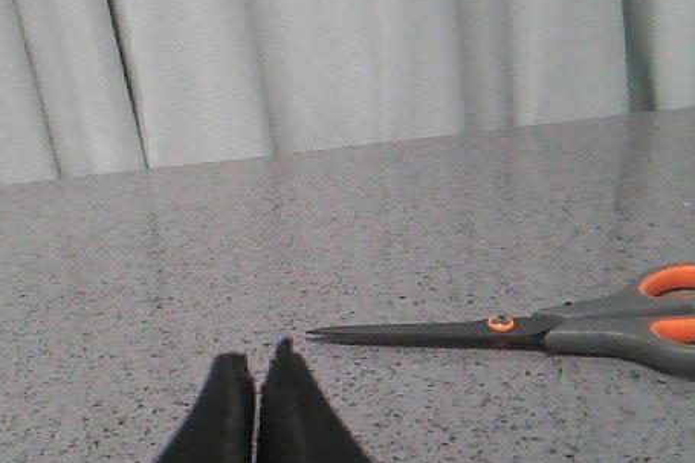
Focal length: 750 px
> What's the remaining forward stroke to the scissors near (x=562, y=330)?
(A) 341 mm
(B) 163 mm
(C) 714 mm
(B)
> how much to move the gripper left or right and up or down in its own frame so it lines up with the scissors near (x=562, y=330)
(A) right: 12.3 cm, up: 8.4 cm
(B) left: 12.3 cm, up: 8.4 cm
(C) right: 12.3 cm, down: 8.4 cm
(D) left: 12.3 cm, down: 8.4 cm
(C)
